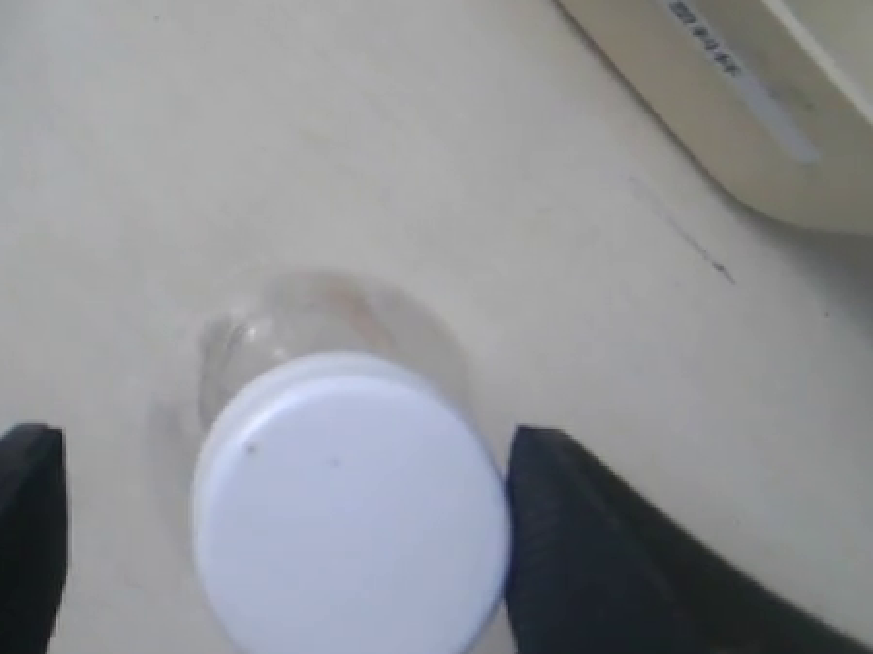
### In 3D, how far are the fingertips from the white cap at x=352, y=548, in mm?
11 millimetres

